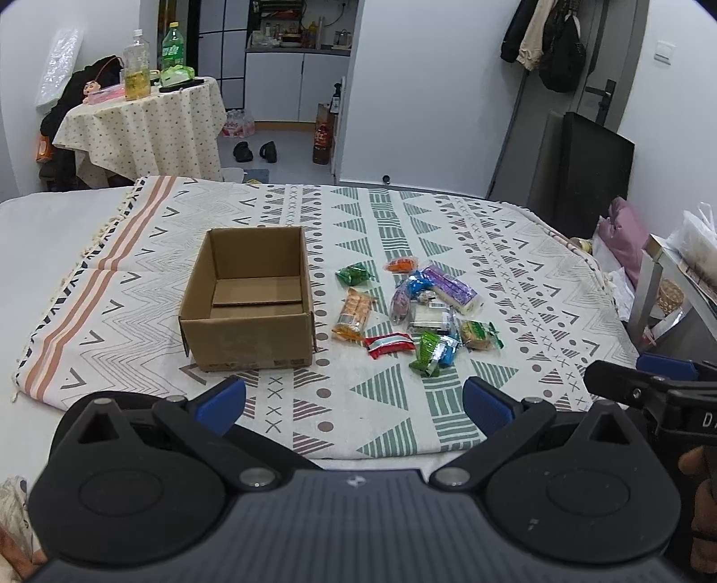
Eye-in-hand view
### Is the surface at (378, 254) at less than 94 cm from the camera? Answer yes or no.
yes

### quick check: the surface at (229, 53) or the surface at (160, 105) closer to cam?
the surface at (160, 105)

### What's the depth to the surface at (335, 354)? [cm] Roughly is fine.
~45 cm

